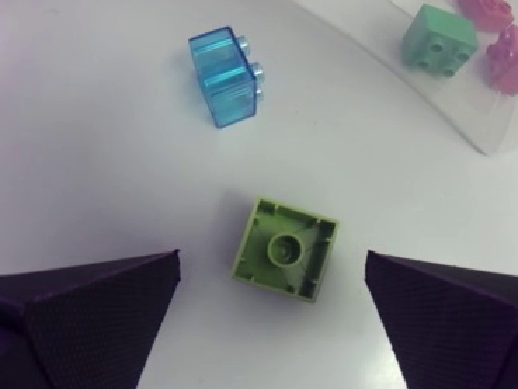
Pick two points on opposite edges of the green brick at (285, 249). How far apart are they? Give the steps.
Real span ≈ 3.1 cm
Edge pixels: (244, 236), (325, 262)
Span in pixels = sqrt((325 - 244)^2 + (262 - 236)^2) = 85 px
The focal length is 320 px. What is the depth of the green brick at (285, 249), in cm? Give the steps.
Depth = focal length * real span / span in pixels = 320 * 3.1 / 85 = 11.7 cm
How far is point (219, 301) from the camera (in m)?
0.125
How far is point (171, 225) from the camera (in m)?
0.132
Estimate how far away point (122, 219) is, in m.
0.131
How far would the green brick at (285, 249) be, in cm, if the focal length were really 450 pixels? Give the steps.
Depth = focal length * real span / span in pixels = 450 * 3.1 / 85 = 16.4 cm
